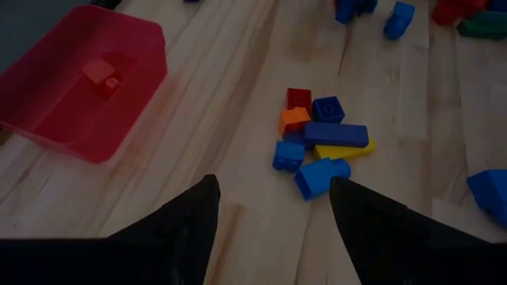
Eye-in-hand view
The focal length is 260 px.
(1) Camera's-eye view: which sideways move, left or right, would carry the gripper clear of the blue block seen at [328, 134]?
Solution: left
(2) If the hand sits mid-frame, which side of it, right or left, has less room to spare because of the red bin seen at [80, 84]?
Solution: left
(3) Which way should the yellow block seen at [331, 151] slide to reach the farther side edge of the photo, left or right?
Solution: left
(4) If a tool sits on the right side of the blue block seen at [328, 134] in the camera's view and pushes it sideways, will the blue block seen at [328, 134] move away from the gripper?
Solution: no
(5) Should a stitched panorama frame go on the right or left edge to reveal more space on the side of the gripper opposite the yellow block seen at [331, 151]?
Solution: left
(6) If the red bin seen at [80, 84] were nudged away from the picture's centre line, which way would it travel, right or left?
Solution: left
